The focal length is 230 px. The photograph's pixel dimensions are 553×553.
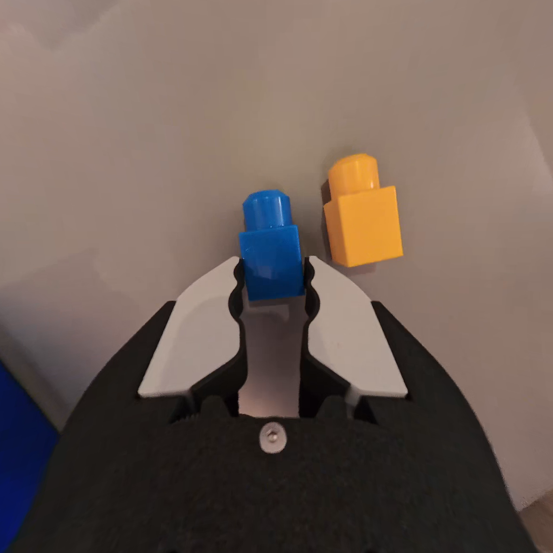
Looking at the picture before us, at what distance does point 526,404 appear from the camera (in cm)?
18.6

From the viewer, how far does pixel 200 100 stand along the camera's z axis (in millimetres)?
137

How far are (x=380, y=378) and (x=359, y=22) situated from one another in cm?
19.1

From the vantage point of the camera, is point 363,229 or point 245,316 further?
point 245,316

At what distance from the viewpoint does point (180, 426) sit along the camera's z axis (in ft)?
0.167

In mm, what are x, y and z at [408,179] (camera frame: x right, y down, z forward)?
(87, -64, 152)

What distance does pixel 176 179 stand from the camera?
0.144m

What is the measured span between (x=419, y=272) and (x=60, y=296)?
24.2 cm

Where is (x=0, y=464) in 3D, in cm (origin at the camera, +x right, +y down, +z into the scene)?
(-15.2, 10.4, 12.8)

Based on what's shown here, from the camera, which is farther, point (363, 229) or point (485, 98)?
point (485, 98)

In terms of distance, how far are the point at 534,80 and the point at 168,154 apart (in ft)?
0.763

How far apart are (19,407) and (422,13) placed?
347 millimetres

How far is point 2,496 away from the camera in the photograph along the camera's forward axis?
0.403ft

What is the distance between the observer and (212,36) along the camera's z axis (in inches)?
5.21

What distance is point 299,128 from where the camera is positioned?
0.143 meters

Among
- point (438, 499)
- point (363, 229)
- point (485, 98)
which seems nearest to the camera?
point (438, 499)

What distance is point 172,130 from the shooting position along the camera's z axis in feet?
0.457

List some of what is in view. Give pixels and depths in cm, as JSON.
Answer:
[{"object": "blue block", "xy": [270, 257], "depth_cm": 12.2}, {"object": "yellow block", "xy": [363, 220], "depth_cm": 12.3}, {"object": "grey table", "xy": [149, 134], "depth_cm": 13.9}]
